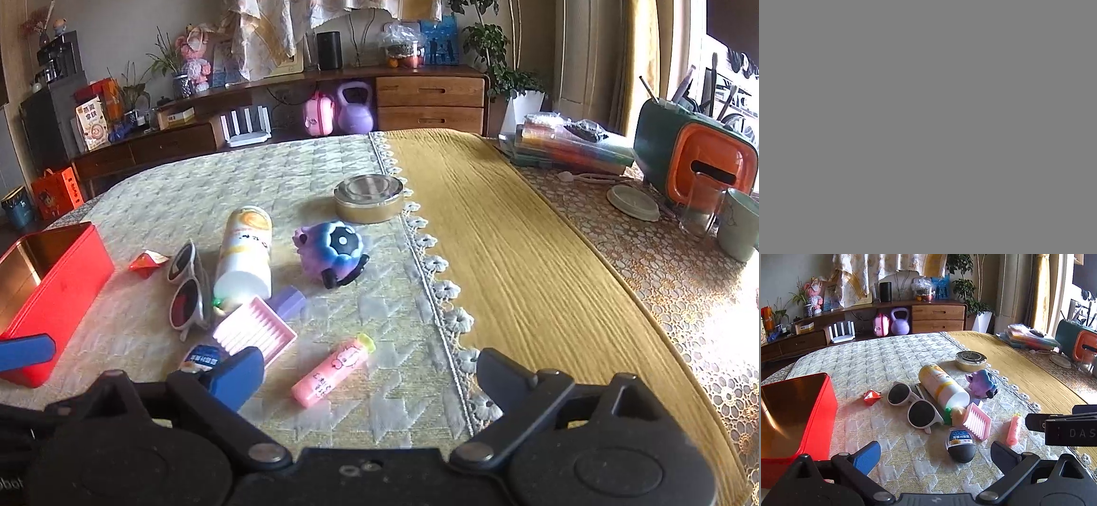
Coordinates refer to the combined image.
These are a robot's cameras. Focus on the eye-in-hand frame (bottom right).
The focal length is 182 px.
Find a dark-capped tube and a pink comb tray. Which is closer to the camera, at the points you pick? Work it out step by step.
Dark-capped tube: pixel (960, 446), depth: about 21.5 cm
Pink comb tray: pixel (977, 421), depth: about 25.5 cm
Comparison: 21.5 < 25.5
Answer: dark-capped tube
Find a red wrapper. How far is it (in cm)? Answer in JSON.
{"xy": [872, 397], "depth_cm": 28.4}
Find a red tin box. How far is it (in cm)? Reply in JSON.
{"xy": [790, 414], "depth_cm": 26.1}
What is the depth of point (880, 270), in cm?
131.9
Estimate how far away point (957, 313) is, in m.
1.572
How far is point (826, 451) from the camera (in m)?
0.204
